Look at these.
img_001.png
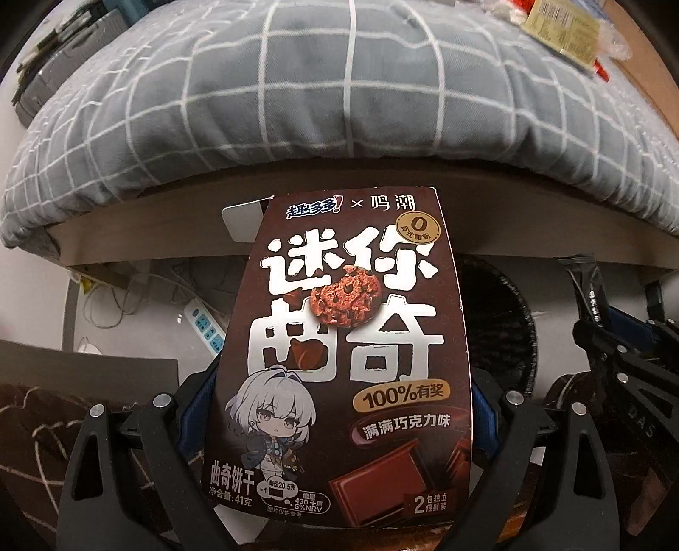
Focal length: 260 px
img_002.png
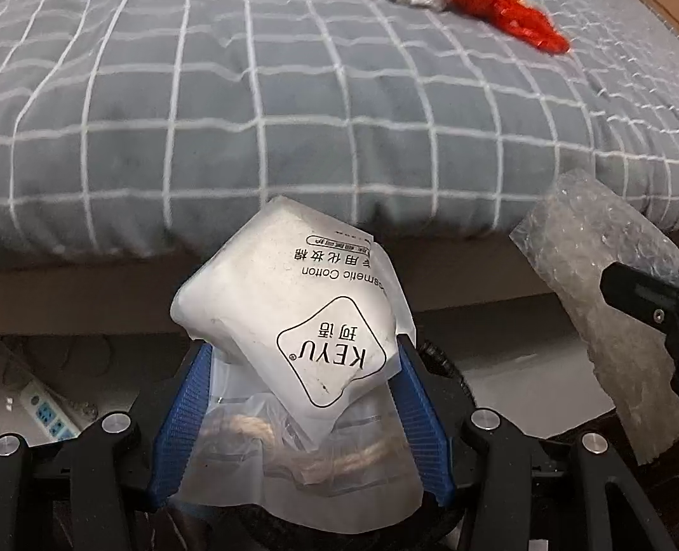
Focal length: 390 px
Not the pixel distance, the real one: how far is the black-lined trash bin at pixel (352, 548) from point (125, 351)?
49.1 centimeters
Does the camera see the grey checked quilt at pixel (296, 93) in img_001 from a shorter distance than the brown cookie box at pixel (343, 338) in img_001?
No
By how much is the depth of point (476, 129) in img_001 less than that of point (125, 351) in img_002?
48.4 centimeters
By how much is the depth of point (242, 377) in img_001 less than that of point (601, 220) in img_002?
6.6 centimeters
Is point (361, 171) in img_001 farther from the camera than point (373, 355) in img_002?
Yes
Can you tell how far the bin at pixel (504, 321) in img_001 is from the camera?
33.8 centimeters
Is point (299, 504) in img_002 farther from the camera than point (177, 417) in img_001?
Yes
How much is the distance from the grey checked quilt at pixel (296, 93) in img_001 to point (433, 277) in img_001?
11.3 centimeters
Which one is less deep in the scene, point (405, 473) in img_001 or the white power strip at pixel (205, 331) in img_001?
Point (405, 473) in img_001
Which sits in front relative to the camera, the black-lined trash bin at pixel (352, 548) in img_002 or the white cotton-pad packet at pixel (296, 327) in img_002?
The white cotton-pad packet
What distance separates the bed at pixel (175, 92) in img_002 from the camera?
17.3 centimeters
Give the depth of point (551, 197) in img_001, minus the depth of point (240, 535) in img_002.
-33.4 centimeters
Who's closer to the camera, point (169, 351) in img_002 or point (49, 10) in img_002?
Point (49, 10) in img_002
